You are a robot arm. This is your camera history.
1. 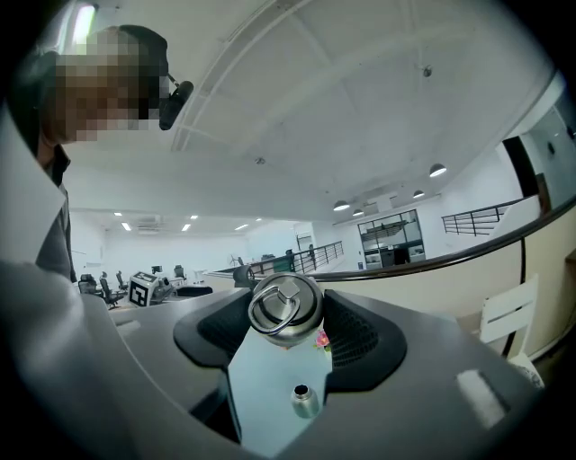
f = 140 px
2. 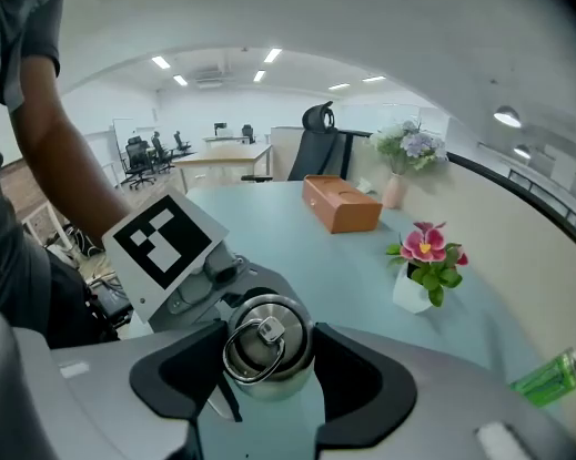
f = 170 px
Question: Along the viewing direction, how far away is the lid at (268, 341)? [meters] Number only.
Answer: 0.09

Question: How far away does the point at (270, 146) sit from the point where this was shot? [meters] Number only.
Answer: 2.19

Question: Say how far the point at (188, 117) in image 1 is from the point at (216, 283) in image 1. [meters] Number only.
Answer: 2.65

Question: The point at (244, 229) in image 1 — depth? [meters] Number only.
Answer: 5.92

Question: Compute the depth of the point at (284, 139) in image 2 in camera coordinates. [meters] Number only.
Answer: 1.81

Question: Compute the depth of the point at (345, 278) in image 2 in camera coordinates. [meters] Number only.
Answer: 0.31

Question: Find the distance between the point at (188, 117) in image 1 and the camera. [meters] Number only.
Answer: 1.44

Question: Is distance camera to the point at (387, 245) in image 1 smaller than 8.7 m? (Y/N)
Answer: Y

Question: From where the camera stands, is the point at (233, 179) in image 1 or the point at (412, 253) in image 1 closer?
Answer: point at (233, 179) in image 1

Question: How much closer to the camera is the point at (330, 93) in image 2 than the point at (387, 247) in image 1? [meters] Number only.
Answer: 1.04

